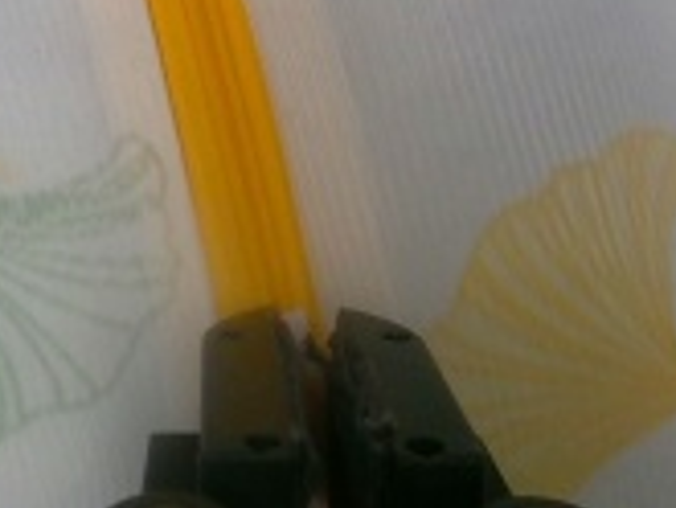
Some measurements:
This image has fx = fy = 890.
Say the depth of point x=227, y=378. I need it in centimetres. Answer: 8.4 centimetres
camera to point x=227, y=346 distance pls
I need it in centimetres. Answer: 9.0 centimetres
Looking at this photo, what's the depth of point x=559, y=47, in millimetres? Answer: 105 millimetres
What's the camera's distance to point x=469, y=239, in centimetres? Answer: 10.3 centimetres
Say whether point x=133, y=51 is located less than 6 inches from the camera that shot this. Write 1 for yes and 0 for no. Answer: 1
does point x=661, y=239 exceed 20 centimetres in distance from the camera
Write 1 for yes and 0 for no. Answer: 0
